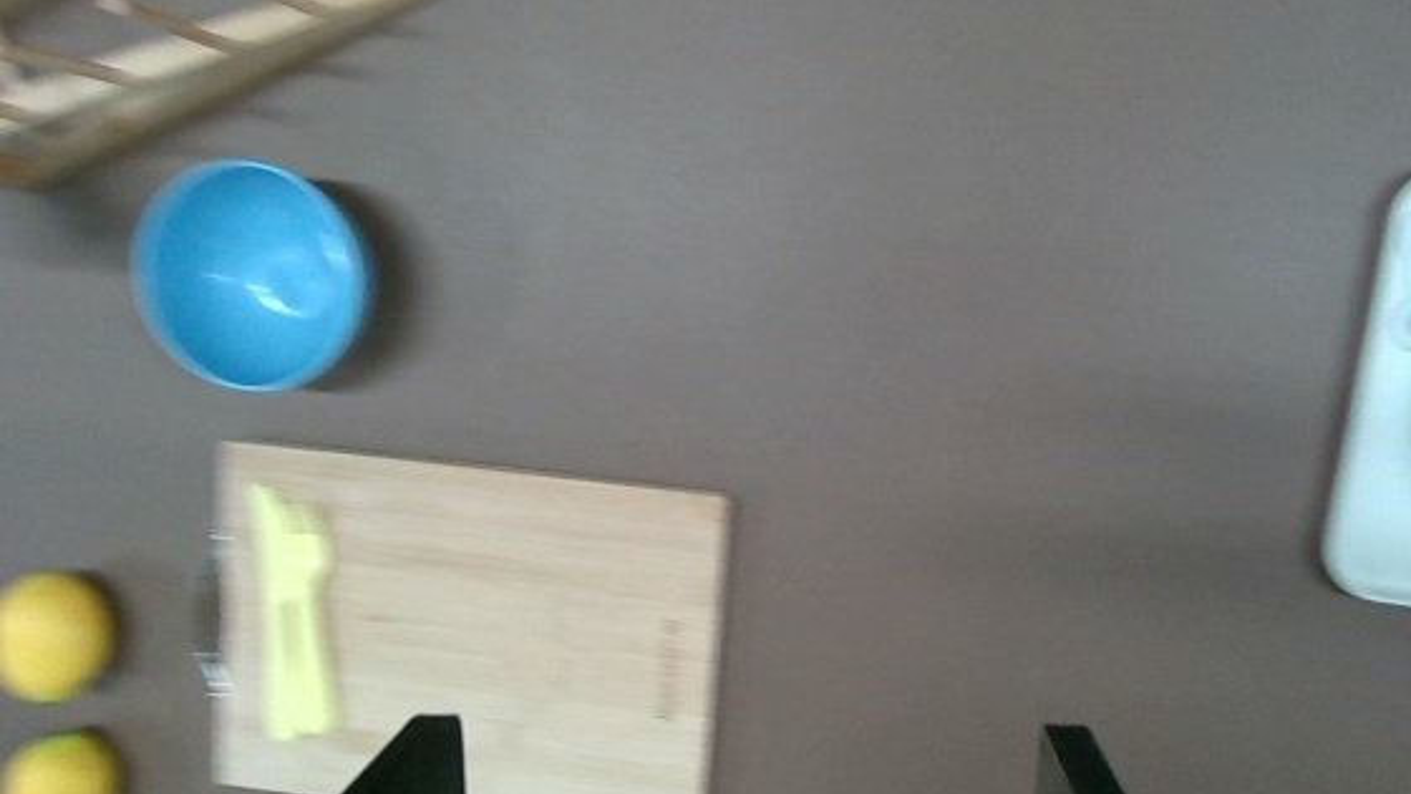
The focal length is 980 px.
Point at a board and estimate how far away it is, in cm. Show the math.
Position in the image: (507, 636)
Edge pixels: (217, 617), (718, 672)
Apparent size = √((718 − 217)² + (672 − 617)²) = 504 px
Physical size ≈ 33.9 cm
Distance from the camera = focal length × physical size / apparent size = 980 × 33.9 / 504 = 65.9 cm
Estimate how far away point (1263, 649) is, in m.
0.619
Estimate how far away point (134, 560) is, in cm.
65.6
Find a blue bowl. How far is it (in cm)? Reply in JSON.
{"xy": [250, 273], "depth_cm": 60.9}
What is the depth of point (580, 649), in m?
0.631
